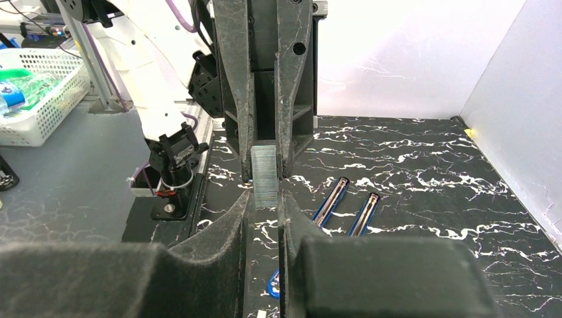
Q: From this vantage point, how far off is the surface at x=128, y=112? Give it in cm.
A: Around 79.5 cm.
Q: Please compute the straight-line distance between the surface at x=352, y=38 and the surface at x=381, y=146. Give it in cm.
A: Close to 28.4 cm.
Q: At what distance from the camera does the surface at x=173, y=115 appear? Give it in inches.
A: Roughly 19.6 in.
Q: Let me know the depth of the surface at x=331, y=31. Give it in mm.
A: Close to 709 mm.
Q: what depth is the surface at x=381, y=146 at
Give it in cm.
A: Around 75.0 cm.
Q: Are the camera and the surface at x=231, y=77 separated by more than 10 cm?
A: Yes
